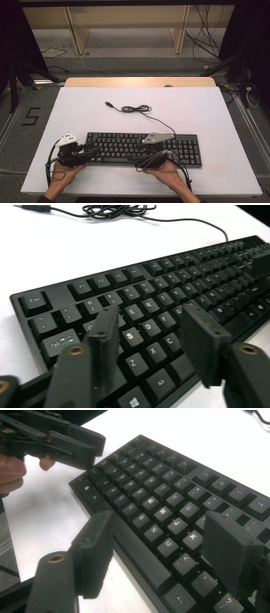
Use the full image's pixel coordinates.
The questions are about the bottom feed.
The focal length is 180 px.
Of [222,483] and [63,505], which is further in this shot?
[63,505]

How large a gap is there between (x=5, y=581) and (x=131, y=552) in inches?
46.42

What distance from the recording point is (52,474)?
1.000 feet

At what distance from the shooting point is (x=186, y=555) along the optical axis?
0.138 m

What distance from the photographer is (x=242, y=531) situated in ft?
0.240

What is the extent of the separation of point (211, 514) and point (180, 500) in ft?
0.275

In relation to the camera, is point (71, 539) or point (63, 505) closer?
point (71, 539)

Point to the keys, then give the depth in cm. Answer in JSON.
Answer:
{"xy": [174, 524], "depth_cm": 15.7}

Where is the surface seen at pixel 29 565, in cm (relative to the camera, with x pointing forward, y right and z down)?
(20.2, -11.4, 5.9)

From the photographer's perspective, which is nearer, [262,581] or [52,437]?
[262,581]

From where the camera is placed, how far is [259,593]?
0.064 meters

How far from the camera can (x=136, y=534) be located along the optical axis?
0.569ft

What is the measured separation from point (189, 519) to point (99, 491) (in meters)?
0.116

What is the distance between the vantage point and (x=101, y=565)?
76 millimetres

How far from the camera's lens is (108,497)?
0.206 metres

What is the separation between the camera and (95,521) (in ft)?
0.289

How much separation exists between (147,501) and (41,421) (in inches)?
5.59

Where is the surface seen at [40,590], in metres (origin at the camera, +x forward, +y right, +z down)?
(0.052, -0.026, 0.022)
